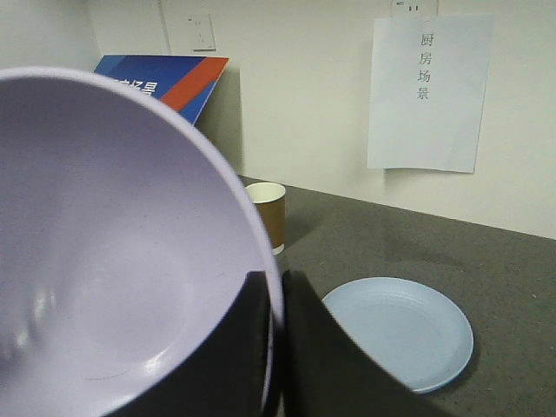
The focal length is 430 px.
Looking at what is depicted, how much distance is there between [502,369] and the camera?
55.8cm

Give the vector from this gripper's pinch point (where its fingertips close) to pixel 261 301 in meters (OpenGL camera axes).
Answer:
(-0.004, 0.006, 0.023)

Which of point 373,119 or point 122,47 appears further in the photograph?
point 122,47

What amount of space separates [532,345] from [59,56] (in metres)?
1.378

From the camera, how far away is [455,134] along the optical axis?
2.715 ft

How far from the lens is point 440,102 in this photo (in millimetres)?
814

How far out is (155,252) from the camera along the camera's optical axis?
0.166 metres

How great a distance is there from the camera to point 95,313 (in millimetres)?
168

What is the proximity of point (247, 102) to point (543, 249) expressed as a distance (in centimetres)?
74.0

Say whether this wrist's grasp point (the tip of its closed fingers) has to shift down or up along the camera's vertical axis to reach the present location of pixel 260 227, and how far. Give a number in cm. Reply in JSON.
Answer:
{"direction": "up", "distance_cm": 2.1}

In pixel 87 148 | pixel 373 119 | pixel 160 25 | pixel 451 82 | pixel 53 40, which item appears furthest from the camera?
pixel 53 40

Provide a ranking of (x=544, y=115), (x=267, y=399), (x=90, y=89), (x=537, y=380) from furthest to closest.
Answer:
(x=544, y=115) > (x=537, y=380) > (x=90, y=89) > (x=267, y=399)

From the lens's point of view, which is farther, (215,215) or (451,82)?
(451,82)

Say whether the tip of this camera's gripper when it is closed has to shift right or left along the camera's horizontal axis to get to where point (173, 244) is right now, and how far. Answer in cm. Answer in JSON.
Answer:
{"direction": "left", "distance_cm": 4.0}

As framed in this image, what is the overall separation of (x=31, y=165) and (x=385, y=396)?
139 mm

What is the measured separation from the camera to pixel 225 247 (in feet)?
0.500

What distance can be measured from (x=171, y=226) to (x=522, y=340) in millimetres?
610

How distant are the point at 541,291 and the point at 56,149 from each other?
2.465 feet

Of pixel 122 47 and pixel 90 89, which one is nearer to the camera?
pixel 90 89

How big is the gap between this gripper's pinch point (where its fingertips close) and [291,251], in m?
0.746

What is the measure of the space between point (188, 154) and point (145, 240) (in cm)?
4.5

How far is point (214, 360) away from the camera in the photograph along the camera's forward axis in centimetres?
7.4

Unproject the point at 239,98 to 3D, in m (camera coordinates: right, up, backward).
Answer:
(-0.099, 0.255, -1.133)

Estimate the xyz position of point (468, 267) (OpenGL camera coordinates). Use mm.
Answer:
(338, -128, -760)

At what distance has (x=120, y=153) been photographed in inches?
5.90

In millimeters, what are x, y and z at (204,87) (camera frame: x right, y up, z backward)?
(-176, 263, -1050)

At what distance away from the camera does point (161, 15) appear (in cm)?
117.2
